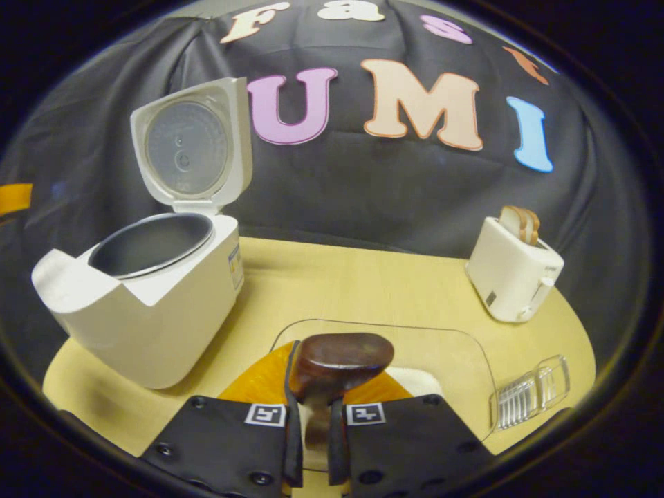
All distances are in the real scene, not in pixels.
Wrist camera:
The distance of the point at x=182, y=209 from the point at x=367, y=216 is about 50.1 cm.
In this photo, of the point at x=305, y=206 and the point at x=178, y=204, the one closer to the camera is the point at x=178, y=204.
Of the point at x=251, y=353 and the point at x=412, y=265, nearest the camera position is the point at x=251, y=353.
The point at x=311, y=132 lies at roughly 55.8 cm from the camera.
Of the point at x=182, y=209 and the point at x=367, y=216, the lower depth value goes to the point at x=182, y=209.
The estimated distance from the point at x=311, y=132 to the point at x=305, y=206 is 26.1 cm.
